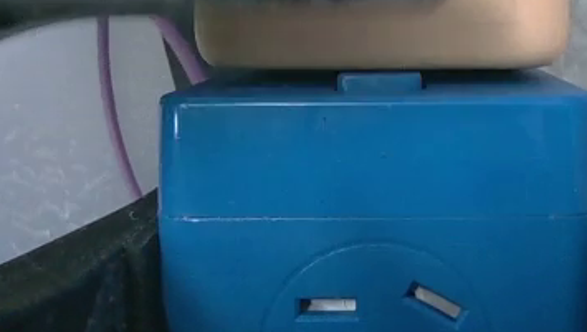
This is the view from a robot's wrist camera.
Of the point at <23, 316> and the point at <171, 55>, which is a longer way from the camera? the point at <171, 55>
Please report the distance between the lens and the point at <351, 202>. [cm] 9.6cm
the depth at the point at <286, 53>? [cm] 10.2cm
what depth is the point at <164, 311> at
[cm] 10.3cm
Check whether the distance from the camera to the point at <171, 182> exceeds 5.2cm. yes
